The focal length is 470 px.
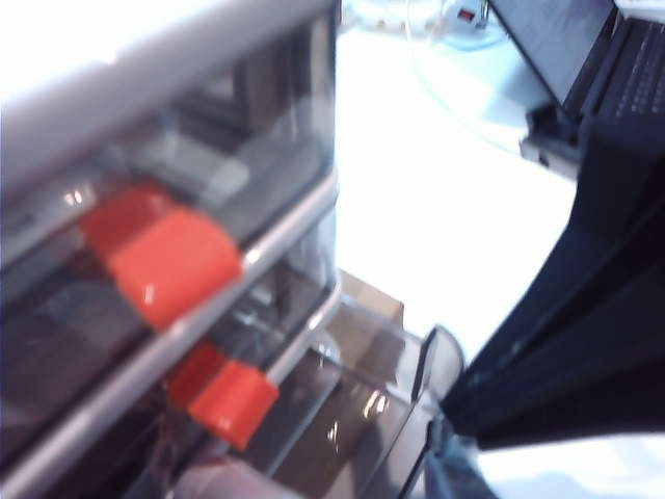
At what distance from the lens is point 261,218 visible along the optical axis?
107 millimetres

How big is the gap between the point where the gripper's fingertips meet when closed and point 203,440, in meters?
0.04

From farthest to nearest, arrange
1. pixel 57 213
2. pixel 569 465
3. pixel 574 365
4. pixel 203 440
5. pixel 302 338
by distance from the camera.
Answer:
pixel 569 465
pixel 302 338
pixel 203 440
pixel 574 365
pixel 57 213

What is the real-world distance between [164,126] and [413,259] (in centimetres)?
30.4

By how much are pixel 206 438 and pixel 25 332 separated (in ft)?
0.21

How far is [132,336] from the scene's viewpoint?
89 millimetres

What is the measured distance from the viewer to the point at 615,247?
11.1 centimetres

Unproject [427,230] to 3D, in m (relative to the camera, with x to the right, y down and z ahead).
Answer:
(0.071, -0.017, 0.390)

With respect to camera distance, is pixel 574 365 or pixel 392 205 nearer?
pixel 574 365

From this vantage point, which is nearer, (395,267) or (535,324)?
(535,324)

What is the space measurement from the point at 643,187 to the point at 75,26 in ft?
0.38

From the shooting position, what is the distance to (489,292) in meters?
0.34

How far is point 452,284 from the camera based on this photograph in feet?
1.15

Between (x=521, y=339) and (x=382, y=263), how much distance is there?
25.9 cm

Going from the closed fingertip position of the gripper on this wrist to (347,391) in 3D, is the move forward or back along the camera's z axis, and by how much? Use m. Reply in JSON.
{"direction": "forward", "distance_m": 0.119}

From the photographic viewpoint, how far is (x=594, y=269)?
0.360 feet

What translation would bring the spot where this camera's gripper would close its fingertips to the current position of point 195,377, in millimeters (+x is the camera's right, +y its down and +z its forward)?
(-25, -8, 18)

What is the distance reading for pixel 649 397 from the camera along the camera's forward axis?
0.11 m

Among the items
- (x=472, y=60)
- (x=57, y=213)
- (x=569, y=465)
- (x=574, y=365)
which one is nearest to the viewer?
(x=57, y=213)

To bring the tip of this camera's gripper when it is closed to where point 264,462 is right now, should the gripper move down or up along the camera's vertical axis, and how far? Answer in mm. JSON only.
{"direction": "down", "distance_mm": 41}

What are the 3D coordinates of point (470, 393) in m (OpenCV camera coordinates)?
(0.030, 0.033, 0.110)

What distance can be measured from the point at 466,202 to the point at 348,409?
0.822 ft

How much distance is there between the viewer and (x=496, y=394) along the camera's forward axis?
108 millimetres

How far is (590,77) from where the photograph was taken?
0.52 m

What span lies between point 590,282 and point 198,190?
88mm

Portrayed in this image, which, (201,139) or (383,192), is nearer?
(201,139)

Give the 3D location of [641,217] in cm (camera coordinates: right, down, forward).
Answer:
(7.0, -0.8, 11.1)
